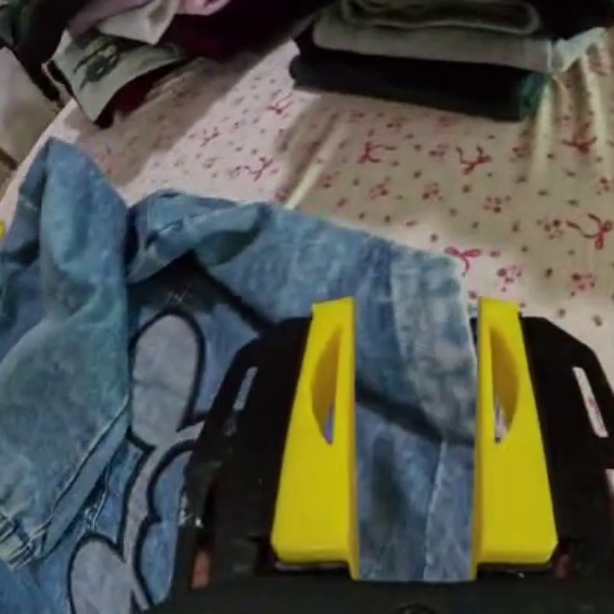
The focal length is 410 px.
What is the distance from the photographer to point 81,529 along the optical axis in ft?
1.087

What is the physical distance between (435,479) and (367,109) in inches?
13.58

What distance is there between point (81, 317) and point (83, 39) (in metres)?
0.545

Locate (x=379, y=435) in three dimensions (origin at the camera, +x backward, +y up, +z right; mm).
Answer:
(-248, -80, 43)

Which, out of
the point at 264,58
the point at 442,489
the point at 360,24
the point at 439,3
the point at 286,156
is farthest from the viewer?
the point at 264,58

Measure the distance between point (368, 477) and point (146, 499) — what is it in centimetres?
19.3

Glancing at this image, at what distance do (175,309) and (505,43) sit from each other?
0.351 meters

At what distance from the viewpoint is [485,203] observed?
0.290 metres

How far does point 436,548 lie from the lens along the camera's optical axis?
0.678ft

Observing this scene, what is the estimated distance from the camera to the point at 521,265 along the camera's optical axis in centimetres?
25.9

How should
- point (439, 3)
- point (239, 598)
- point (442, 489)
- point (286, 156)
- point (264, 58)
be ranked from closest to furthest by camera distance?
point (239, 598) → point (442, 489) → point (439, 3) → point (286, 156) → point (264, 58)

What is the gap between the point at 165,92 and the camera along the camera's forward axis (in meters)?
0.593

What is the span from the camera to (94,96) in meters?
0.559

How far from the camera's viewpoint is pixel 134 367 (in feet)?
1.190

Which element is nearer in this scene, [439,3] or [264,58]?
[439,3]

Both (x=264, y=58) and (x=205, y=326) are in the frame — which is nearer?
(x=205, y=326)

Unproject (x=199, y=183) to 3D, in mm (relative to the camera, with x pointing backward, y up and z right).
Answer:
(-450, 136, -124)

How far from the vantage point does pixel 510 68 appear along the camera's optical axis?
0.282 metres

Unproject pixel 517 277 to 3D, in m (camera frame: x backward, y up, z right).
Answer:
(-0.257, 0.021, 0.144)

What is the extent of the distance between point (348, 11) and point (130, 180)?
1.146 ft

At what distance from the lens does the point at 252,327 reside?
31.9 centimetres

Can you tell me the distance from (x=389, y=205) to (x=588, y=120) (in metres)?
0.196
